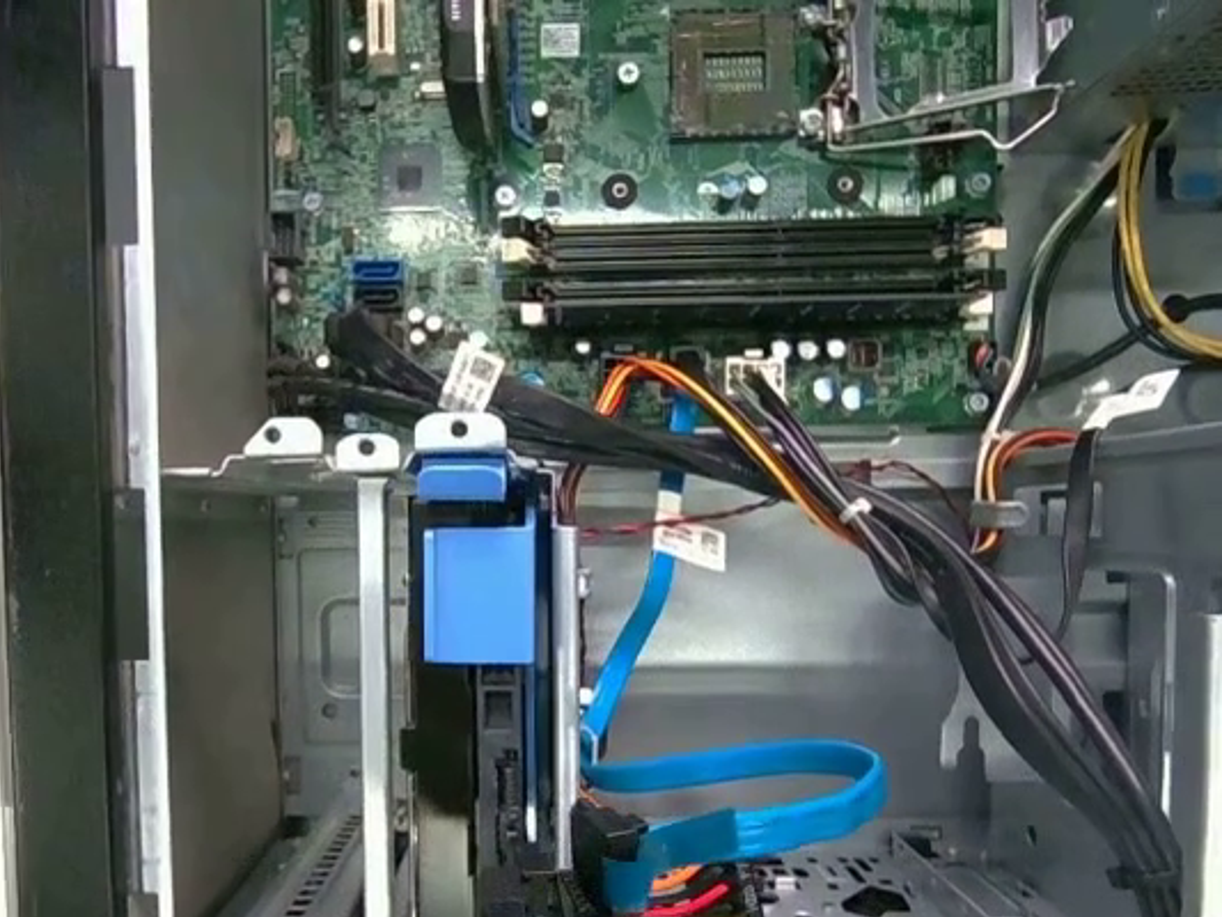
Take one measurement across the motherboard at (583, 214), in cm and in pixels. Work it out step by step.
Physical span ≈ 24.1 cm
Opposite edges: (273, 214), (993, 214)
Apparent span = 993 − 273 = 720 px
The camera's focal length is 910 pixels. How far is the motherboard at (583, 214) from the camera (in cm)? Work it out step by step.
Distance from the camera = focal length × physical span / apparent span = 910 × 24.1 / 720 = 30.5 cm
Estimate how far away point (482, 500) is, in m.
0.175
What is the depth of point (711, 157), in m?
0.306
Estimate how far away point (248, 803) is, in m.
0.283
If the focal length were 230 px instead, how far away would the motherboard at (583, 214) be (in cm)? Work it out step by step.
Distance from the camera = focal length × physical span / apparent span = 230 × 24.1 / 720 = 7.7 cm
